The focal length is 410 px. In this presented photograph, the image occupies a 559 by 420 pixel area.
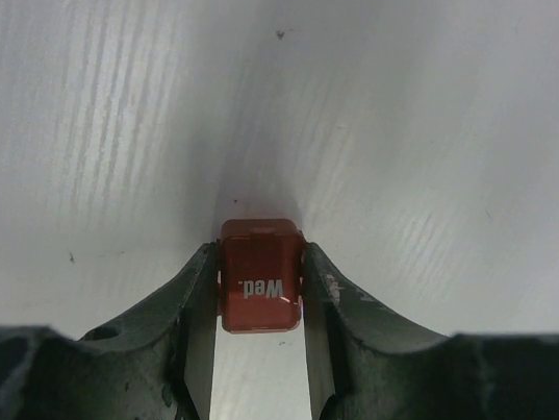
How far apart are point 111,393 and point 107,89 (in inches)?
4.11

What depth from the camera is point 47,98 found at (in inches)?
4.93

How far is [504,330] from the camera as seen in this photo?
0.639ft

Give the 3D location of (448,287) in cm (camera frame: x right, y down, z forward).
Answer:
(7.3, 3.3, 17.9)

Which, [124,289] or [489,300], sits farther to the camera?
[489,300]

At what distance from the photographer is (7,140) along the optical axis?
128 mm

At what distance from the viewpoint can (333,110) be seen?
14.2 centimetres

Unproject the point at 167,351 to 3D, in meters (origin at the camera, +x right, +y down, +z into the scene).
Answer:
(-0.019, 0.024, 0.067)

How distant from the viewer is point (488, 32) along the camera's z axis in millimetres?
140

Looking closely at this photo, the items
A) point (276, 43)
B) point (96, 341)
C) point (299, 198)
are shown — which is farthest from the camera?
point (299, 198)

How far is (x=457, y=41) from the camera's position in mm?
140

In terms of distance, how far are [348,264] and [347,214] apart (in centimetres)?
2.2

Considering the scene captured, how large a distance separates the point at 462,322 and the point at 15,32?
207 millimetres

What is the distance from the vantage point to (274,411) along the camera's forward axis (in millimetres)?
191

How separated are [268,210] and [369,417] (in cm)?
9.7

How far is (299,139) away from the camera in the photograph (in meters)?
0.144

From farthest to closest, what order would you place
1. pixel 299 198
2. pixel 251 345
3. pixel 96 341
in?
pixel 251 345
pixel 299 198
pixel 96 341

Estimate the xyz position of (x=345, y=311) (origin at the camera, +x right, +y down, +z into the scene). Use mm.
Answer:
(14, 21, 86)

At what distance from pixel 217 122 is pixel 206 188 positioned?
0.024 meters

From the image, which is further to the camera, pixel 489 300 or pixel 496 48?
pixel 489 300

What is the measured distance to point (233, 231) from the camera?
0.135 meters

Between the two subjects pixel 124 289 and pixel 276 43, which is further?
pixel 124 289
